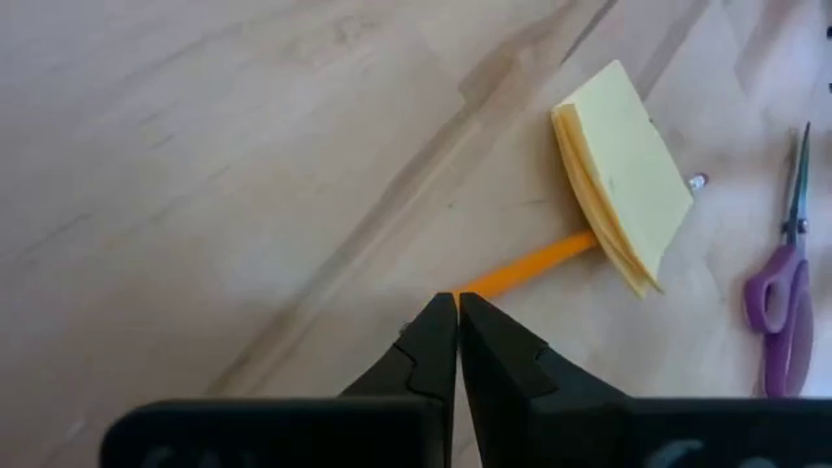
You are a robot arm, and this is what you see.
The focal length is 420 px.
Prompt: State whether the orange pencil near (527,265) appears left or right of the gripper.
Response: Right

Prompt: how far forward must the claw go to be level with the orange pencil near (527,265)
Measure in millimeters.
Response: 29 mm

